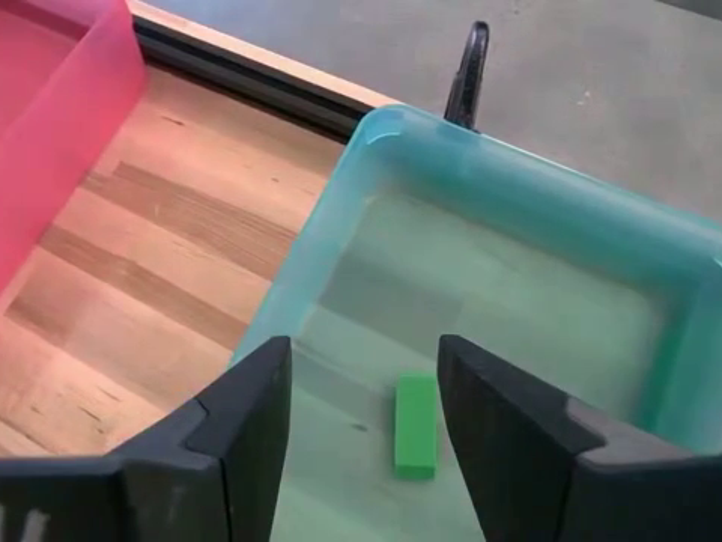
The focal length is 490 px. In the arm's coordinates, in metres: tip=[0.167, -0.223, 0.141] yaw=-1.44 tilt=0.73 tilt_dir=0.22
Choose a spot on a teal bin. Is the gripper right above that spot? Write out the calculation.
Teal bin: pixel (677, 271)
Spot straight below the gripper: (370, 417)
Gap right in the picture: about 0.156 m
Gap up in the picture: about 0.068 m
Picture right, in the arm's axes = (cos(yaw), sin(yaw)) = (cos(-1.44), sin(-1.44)) = (0.130, -0.991)
Picture up, in the arm's axes = (-sin(yaw), cos(yaw)) = (0.991, 0.130)
Move = gap right * picture right + gap up * picture up = 0.156 * (0.130, -0.991) + 0.068 * (0.991, 0.130) = (0.088, -0.146) m
Target = tip + move = (0.167, -0.223) + (0.088, -0.146) = (0.255, -0.369) m
Length of the move = sqrt(0.088^2 + (-0.146)^2) = 0.170 m
Lined up (within 0.02 m)? 0.170 >= 0.02, so no
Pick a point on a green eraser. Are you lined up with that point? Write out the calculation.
Green eraser: pixel (414, 426)
Spot straight below the gripper: (370, 417)
Gap right in the picture: about 0.023 m
Gap up in the picture: about -0.005 m
Picture right, in the arm's axes = (cos(yaw), sin(yaw)) = (cos(-1.44), sin(-1.44)) = (0.130, -0.991)
Picture up, in the arm's axes = (-sin(yaw), cos(yaw)) = (0.991, 0.130)
Move = gap right * picture right + gap up * picture up = 0.023 * (0.130, -0.991) + (-0.005) * (0.991, 0.130) = (-0.002, -0.023) m
Target = tip + move = (0.167, -0.223) + (-0.002, -0.023) = (0.165, -0.246) m
Length of the move = sqrt((-0.002)^2 + (-0.023)^2) = 0.023 m
Lined up (within 0.02 m)? 0.023 >= 0.02, so no
